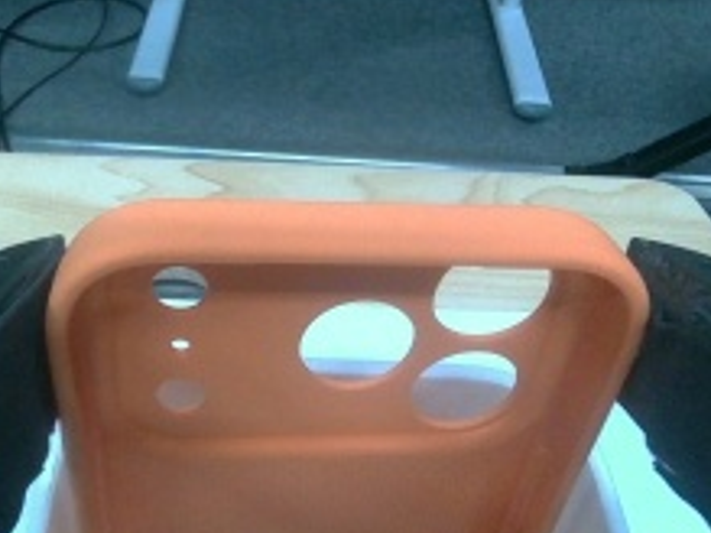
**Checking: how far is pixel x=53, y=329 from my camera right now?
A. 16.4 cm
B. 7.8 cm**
B.

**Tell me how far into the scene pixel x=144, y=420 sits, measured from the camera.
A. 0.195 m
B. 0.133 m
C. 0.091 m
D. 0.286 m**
C.

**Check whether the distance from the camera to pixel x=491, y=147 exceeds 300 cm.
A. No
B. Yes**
A.

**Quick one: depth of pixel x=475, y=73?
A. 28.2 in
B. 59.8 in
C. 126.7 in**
B.

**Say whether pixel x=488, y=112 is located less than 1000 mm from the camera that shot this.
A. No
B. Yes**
A.

